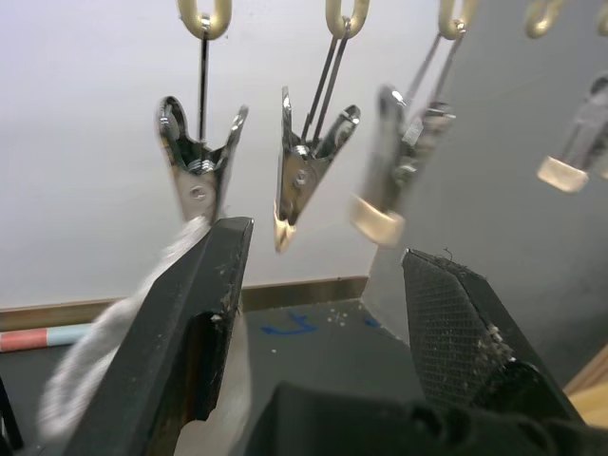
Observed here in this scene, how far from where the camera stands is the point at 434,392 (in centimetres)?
8.1

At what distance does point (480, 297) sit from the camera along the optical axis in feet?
0.25

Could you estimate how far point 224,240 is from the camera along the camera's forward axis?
8.1 centimetres

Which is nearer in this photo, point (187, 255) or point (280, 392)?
point (280, 392)

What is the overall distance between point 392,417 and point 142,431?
0.04 metres

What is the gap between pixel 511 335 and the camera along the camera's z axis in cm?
6.7

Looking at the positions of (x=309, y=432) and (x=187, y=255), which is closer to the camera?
(x=309, y=432)

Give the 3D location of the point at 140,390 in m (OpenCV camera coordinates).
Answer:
(-0.031, 0.031, 0.070)

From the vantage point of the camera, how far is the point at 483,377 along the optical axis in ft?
0.22

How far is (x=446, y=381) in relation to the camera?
0.253ft

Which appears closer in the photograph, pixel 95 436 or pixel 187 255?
pixel 95 436

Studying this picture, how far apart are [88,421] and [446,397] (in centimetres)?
7.0

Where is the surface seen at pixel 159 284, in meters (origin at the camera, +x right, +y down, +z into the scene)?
(-0.028, 0.011, 0.072)

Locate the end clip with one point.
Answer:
[197,175]

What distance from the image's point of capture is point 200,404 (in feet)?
0.22

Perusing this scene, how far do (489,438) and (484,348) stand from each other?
20mm

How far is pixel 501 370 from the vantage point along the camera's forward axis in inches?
2.53
